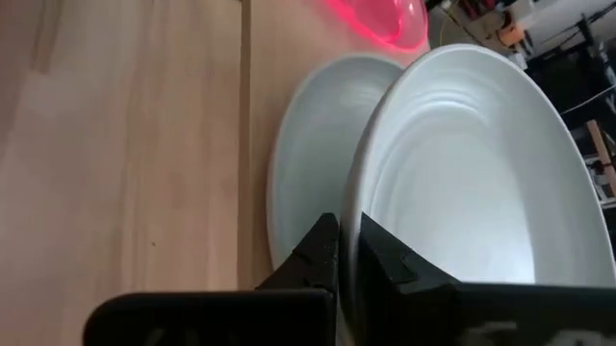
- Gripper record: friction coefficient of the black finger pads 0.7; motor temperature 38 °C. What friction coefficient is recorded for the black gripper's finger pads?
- The recorded friction coefficient of the finger pads is 0.7.
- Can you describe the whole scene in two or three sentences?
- A black gripper reaches in from the bottom of the view, with a tilted white dish at its fingers and another white dish behind it over a light wooden surface. A bright pink, see-through item sits near the top. Blurry clutter, including dark objects and cables, fills the upper right corner.
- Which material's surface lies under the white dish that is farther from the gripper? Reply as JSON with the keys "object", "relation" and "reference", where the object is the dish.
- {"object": "farther white dish", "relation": "on", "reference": "wooden surface"}
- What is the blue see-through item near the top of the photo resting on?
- The see-through item near the top is pink, not blue, and it rests on the wooden surface.
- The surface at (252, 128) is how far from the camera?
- About 317 mm.
